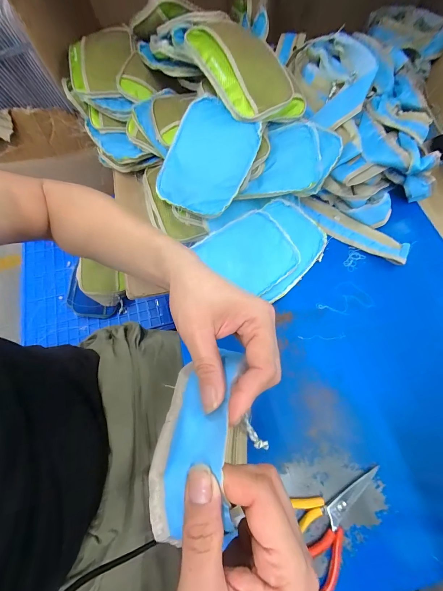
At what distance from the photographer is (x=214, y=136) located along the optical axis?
1.486ft

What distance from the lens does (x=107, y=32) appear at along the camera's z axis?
1.980 ft

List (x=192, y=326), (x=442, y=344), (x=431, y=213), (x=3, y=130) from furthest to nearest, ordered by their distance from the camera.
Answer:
(x=3, y=130)
(x=431, y=213)
(x=442, y=344)
(x=192, y=326)

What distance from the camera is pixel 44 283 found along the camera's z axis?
0.828 m

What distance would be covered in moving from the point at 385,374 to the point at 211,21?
69.3 cm

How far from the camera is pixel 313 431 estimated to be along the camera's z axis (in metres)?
0.381

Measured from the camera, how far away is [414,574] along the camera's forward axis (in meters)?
0.323

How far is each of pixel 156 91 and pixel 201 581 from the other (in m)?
0.728

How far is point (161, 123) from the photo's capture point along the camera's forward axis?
49.4cm

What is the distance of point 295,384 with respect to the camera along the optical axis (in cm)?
41.0

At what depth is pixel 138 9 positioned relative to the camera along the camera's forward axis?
542 mm

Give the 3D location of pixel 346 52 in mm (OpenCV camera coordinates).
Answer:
(257, -499, 530)

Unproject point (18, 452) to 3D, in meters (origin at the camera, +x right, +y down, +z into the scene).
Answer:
(-0.198, 0.153, 0.252)

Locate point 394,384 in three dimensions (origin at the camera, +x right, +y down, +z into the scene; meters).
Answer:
(0.277, 0.143, 0.413)

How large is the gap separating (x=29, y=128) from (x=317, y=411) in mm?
1023

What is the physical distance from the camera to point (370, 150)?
1.658ft

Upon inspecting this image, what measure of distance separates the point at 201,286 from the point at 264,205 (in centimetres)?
34.3

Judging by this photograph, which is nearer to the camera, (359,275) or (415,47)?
(359,275)

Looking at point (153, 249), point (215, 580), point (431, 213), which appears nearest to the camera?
point (215, 580)

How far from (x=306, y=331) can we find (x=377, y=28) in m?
0.918

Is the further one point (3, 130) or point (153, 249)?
point (3, 130)

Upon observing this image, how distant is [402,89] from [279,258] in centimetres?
51.3

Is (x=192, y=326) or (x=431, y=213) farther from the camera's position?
(x=431, y=213)
